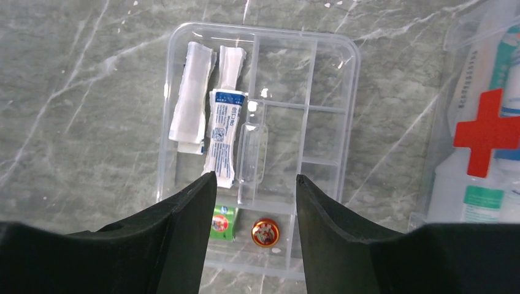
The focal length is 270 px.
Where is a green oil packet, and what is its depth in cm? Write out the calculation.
Location: (224, 212)
Edges: (221, 239), (226, 206)
Span in the image = √((226 - 221)² + (239 - 206)²) = 33 px
Actual span ≈ 3.0 cm
Depth = focal length × actual span / span in the image = 270 × 3.0 / 33 = 24.5 cm
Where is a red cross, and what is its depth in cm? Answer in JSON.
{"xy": [490, 133], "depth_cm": 16.9}
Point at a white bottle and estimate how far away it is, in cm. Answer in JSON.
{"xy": [466, 195], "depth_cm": 19.4}
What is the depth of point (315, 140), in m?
0.241
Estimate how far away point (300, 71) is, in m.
0.237
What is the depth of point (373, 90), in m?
0.235
